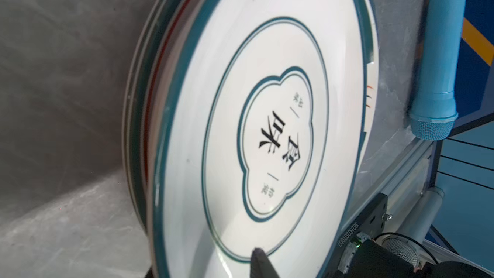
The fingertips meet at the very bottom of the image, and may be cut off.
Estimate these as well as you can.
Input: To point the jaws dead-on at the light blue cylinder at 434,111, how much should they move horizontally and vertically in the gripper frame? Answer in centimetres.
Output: Right by 28.7 centimetres and down by 4.3 centimetres
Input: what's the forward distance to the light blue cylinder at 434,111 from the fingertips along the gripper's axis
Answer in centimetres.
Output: 22.4 centimetres
